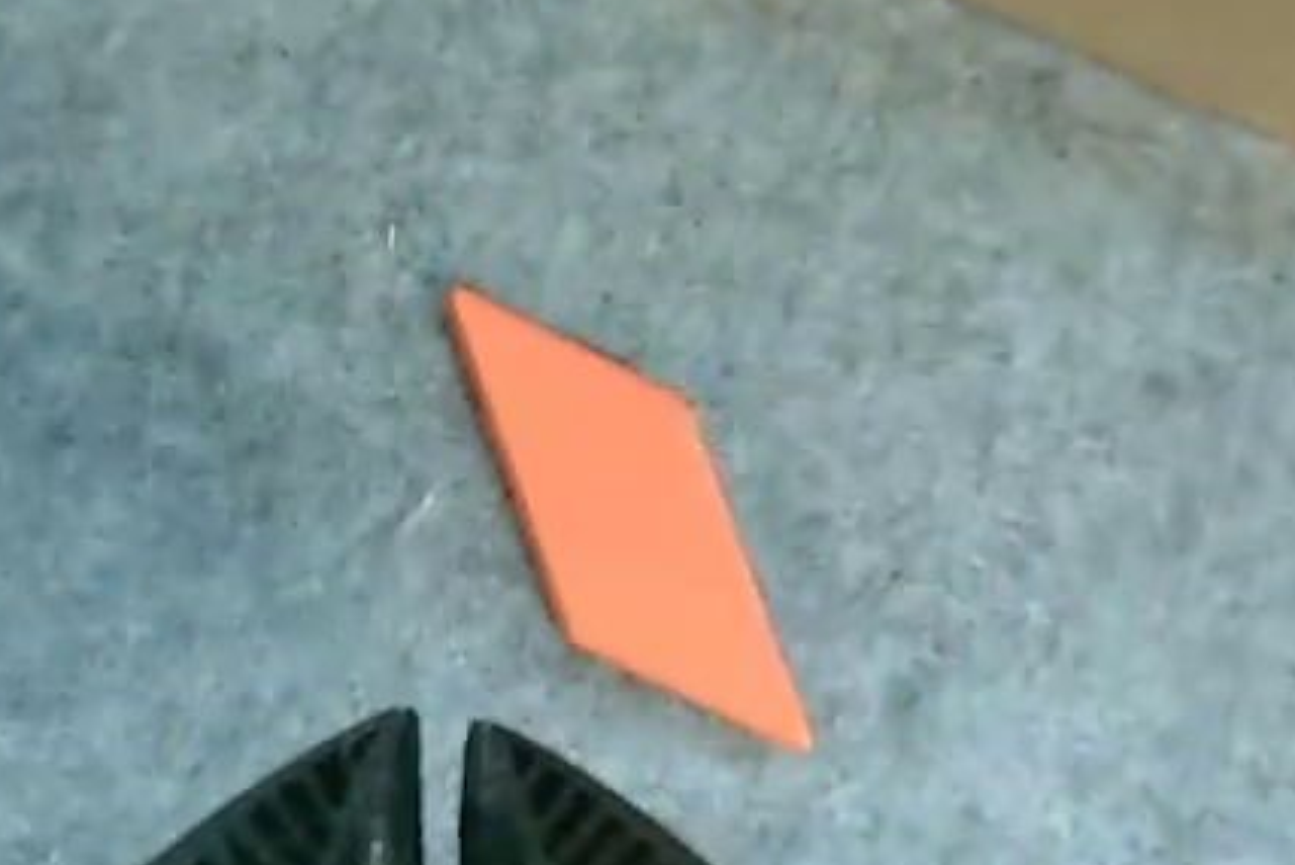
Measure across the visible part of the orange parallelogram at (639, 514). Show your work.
Actual size ≈ 2.7 cm
Edge pixels: (532, 555), (719, 485)
Apparent size = √((719 − 532)² + (555 − 485)²) = 200 px
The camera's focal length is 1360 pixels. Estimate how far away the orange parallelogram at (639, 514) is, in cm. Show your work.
Distance from the camera = focal length × actual size / apparent size = 1360 × 2.7 / 200 = 18.4 cm
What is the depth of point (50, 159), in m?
0.181
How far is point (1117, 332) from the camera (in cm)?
20.1
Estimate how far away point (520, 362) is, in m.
0.180
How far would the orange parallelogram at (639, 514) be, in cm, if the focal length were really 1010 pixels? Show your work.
Distance from the camera = focal length × actual size / apparent size = 1010 × 2.7 / 200 = 13.6 cm
